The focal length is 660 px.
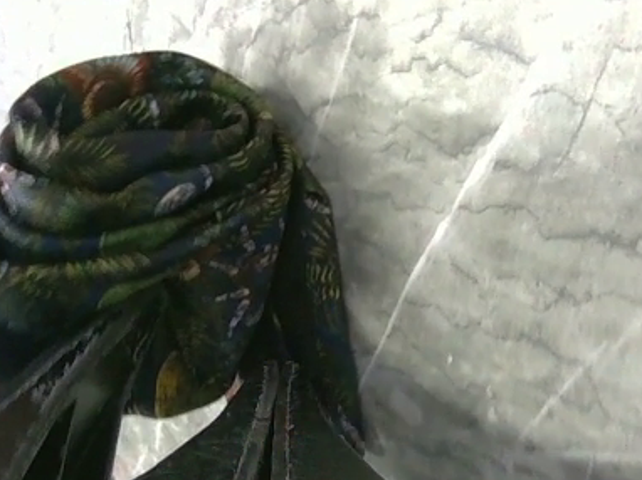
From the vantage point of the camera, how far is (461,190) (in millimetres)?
112

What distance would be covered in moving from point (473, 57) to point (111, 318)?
7.8 cm

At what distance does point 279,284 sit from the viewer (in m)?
0.15

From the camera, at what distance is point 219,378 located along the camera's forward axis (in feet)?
0.48

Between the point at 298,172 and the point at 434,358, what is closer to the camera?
the point at 434,358

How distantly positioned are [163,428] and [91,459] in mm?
150

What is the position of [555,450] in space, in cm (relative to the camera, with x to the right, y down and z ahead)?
(3.7, 3.3, 10.3)

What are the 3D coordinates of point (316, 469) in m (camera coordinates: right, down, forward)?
(-0.001, 0.030, 0.084)

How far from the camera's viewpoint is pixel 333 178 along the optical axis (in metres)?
0.14

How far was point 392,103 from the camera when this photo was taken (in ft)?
0.40

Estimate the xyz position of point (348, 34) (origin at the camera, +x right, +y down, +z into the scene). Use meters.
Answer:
(0.005, -0.039, 0.130)

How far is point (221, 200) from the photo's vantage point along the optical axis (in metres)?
0.13

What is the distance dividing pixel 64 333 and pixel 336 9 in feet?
0.27

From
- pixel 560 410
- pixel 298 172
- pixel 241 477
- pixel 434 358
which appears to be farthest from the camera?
pixel 298 172

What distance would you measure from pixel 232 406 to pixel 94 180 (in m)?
0.05

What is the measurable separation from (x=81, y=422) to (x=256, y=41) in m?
0.09

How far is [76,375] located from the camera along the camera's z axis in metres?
0.12

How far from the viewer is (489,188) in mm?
107

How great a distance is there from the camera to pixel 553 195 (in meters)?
0.10

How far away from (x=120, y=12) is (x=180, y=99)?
0.378 feet

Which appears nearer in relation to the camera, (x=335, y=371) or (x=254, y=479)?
(x=254, y=479)

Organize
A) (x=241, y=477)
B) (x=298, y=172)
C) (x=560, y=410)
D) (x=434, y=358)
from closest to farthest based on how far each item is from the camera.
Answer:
1. (x=241, y=477)
2. (x=560, y=410)
3. (x=434, y=358)
4. (x=298, y=172)

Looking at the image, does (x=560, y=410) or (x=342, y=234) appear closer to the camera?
(x=560, y=410)
